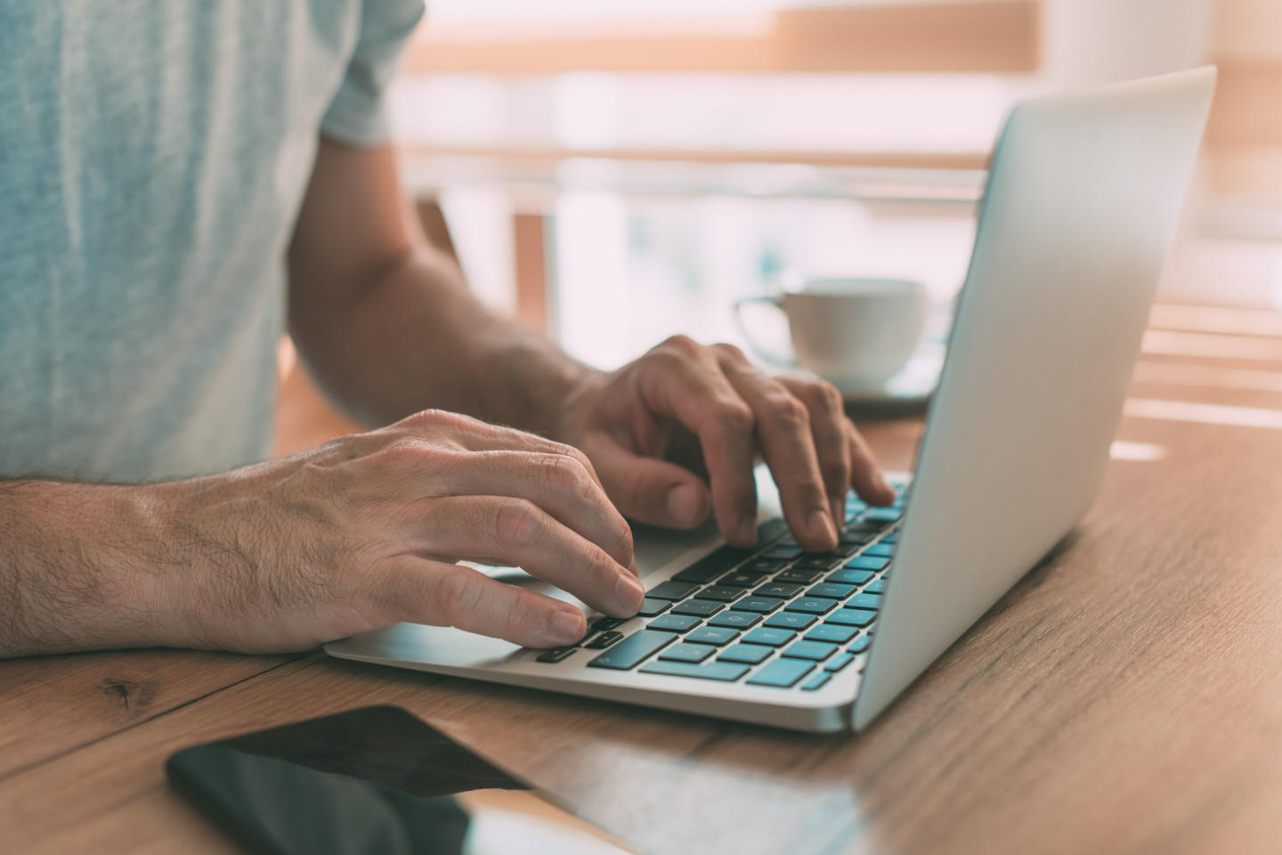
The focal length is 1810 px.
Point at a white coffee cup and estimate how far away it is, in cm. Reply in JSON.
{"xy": [847, 329], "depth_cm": 107.4}
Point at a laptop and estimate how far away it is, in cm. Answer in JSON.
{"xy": [961, 478], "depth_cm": 57.9}
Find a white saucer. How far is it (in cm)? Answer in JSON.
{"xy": [900, 382], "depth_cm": 111.4}
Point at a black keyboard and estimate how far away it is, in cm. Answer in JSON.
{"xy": [759, 610], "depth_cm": 65.9}
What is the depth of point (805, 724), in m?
0.573
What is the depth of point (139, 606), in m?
0.654
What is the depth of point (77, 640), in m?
0.657
